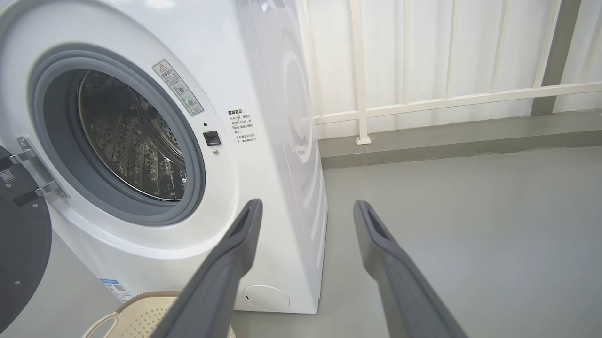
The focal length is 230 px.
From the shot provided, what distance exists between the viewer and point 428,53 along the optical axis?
95.6cm

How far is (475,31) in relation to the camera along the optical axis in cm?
89.7

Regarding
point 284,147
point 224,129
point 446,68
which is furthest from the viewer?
point 446,68

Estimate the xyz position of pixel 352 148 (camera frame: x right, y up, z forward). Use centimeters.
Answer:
(25.0, 9.7, 111.3)

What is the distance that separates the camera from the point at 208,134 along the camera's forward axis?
0.343 metres

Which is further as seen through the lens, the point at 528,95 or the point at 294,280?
the point at 528,95

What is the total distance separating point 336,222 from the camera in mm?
795

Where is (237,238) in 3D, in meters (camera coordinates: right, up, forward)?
(-0.022, -0.024, 0.080)

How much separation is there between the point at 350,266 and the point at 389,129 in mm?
797

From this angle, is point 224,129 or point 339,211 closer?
point 224,129

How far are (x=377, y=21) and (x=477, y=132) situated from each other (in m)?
0.655

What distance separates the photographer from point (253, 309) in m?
0.530

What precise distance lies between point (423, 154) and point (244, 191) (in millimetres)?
919

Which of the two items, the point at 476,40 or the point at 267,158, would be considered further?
the point at 476,40

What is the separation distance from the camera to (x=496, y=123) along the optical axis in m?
1.062

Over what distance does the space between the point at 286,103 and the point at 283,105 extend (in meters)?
0.019

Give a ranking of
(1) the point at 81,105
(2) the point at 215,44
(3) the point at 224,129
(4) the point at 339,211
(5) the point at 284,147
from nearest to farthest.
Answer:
(2) the point at 215,44
(3) the point at 224,129
(5) the point at 284,147
(1) the point at 81,105
(4) the point at 339,211

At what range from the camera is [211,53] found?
271 millimetres

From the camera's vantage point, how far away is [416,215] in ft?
2.465

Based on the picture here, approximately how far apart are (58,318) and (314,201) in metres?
0.844

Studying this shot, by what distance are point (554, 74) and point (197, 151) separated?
139.6 cm

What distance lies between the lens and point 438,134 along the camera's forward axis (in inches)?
42.91

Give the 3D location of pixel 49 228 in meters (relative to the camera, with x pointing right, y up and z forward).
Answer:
(-0.499, -0.120, 0.434)
